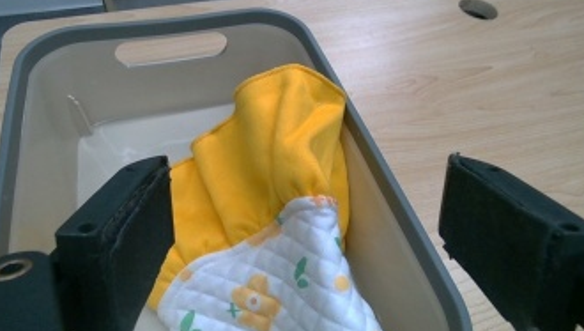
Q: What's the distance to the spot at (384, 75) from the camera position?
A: 39.6cm
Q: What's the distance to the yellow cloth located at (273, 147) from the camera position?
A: 19.6cm
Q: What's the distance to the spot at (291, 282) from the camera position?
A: 19.2cm
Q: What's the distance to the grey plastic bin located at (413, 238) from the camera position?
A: 19.2cm
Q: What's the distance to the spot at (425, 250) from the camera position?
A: 18.6cm
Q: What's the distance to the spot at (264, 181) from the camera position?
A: 20.7cm
